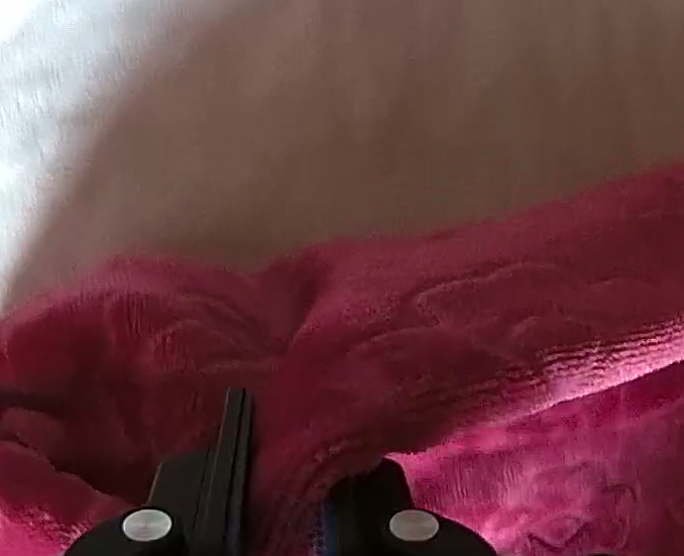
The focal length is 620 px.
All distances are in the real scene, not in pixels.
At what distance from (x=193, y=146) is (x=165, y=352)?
16.1 centimetres

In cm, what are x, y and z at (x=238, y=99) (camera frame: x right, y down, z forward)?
(-5.0, -8.7, 29.6)

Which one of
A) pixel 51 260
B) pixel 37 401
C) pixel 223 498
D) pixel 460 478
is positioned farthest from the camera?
pixel 51 260

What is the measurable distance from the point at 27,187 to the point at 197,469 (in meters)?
0.236

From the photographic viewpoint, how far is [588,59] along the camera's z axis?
323mm

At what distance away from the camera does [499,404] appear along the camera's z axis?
0.120 meters

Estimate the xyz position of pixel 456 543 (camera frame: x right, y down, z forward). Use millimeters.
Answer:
(16, 36, 79)

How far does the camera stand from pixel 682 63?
0.332m

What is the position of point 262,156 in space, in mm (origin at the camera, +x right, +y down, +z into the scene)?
(-37, -57, 293)

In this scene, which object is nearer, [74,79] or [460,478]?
[460,478]

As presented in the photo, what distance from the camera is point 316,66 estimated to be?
0.995 ft

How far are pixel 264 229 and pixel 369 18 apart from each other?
126 millimetres

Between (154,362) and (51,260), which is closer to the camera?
(154,362)

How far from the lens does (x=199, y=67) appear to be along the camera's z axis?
0.971 feet

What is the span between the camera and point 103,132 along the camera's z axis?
28.5cm

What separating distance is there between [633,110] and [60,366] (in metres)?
0.317

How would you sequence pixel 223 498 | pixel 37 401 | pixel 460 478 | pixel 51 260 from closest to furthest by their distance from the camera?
pixel 223 498
pixel 37 401
pixel 460 478
pixel 51 260

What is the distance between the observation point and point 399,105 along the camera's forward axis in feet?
1.004

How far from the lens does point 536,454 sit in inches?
8.42

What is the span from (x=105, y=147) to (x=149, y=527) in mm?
245

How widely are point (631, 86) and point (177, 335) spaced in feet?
0.973

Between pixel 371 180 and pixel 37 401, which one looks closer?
pixel 37 401

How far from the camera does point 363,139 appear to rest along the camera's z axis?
11.86 inches
